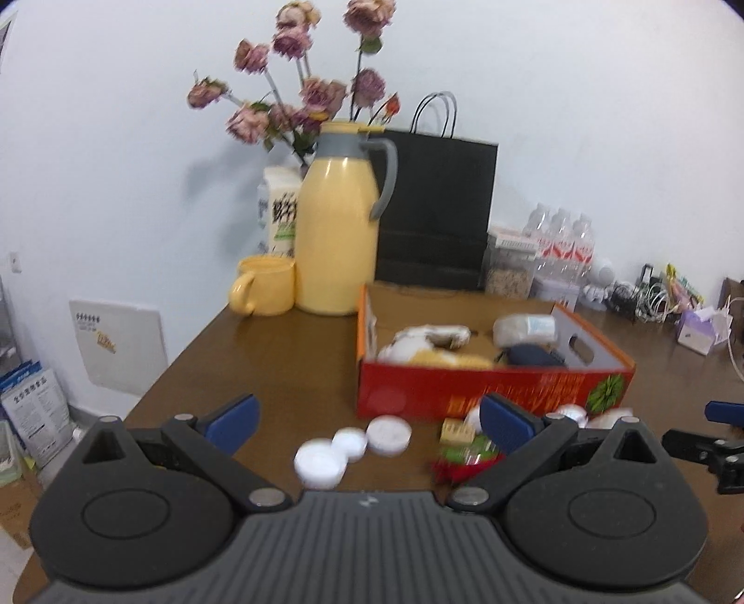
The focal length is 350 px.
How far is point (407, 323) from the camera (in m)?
0.54
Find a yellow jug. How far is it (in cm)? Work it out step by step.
Location: (342, 206)
Endpoints: (297, 209), (377, 227)
Size in pixels = √((377 - 297)² + (227 - 209)²) = 82 px
Physical size ≈ 13.2 cm
Distance = focal length · physical size / size in pixels = 350 · 13.2 / 82 = 56.3 cm
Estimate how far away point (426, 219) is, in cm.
66.4
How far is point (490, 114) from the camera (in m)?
0.67
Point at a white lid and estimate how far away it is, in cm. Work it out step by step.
Location: (388, 433)
Endpoints: (367, 430), (409, 440)
Size in pixels = √((409 - 367)² + (440 - 430)²) = 43 px
Physical size ≈ 4.0 cm
Distance = focal length · physical size / size in pixels = 350 · 4.0 / 43 = 32.6 cm
